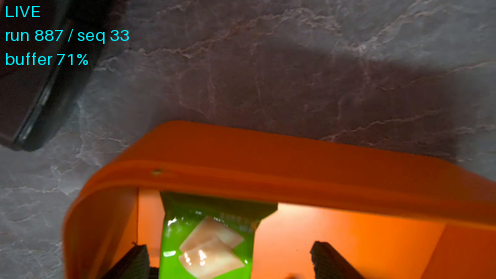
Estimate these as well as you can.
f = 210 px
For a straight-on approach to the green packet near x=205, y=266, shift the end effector 1.1 cm to the left and 0.2 cm down.
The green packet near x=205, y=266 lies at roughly 9.3 cm from the camera.
